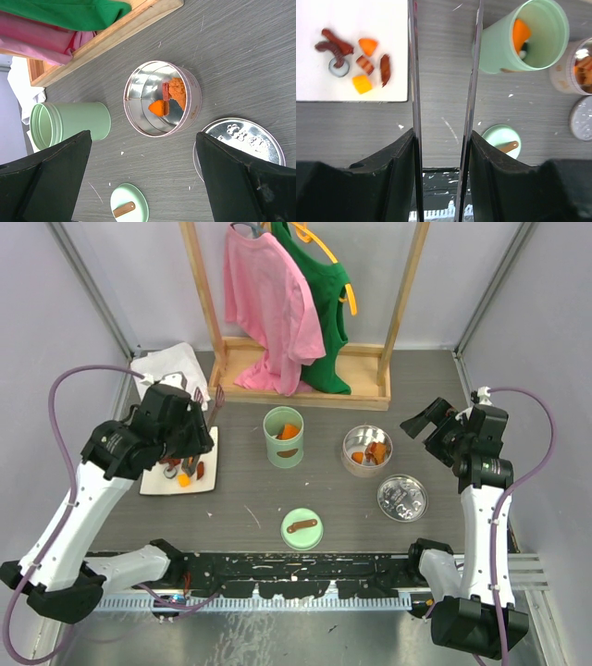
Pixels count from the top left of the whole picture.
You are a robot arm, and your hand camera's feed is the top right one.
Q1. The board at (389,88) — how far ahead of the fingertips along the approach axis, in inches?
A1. 8 inches.

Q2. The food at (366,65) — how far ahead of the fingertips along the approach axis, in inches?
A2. 8 inches.

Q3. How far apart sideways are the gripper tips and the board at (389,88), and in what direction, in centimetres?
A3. Left 11 centimetres.

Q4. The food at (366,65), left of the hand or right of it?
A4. Left.

